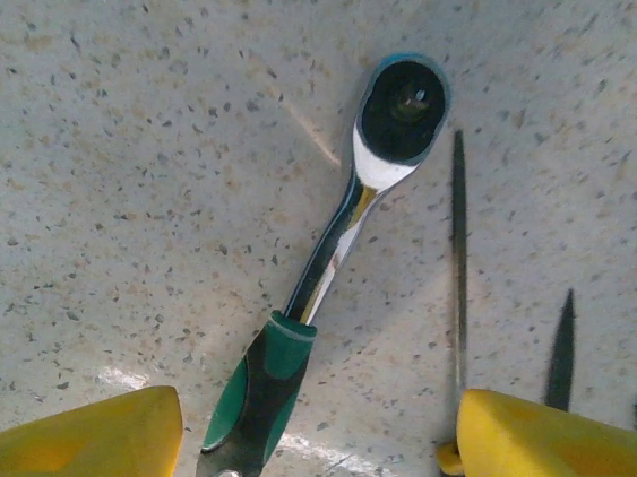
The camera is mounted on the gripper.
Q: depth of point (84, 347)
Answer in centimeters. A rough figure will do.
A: 15 cm
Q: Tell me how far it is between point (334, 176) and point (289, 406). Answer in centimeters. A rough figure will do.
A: 8 cm
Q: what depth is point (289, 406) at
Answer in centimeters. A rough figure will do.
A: 14 cm
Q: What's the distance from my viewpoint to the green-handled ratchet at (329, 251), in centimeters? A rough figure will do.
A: 14 cm
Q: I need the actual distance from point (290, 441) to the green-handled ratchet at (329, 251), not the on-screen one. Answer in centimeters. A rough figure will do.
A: 7 cm
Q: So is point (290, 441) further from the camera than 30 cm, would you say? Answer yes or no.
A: no
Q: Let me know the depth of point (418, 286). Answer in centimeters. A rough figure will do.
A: 15 cm
